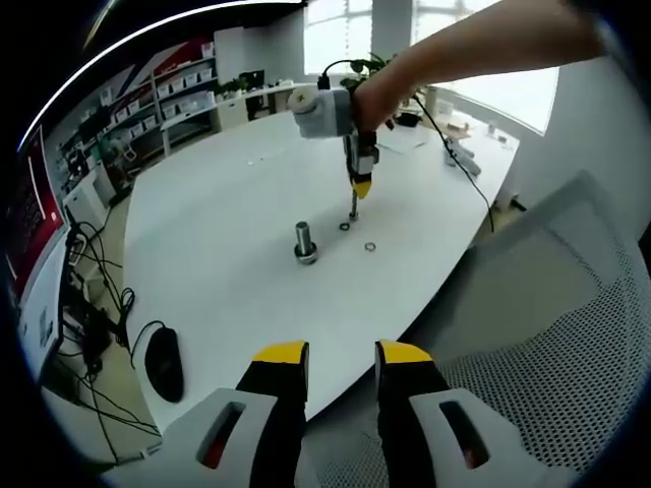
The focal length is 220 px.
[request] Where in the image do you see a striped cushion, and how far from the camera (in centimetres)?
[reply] I'd need a view that shows the striped cushion, and this one doesn't.
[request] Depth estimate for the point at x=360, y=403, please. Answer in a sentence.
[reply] The depth of the point at x=360, y=403 is 20 centimeters.
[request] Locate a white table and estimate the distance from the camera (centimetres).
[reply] x=224, y=203, 44 centimeters
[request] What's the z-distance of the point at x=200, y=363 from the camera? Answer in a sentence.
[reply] The distance between the lens and the point at x=200, y=363 is 22 centimeters.
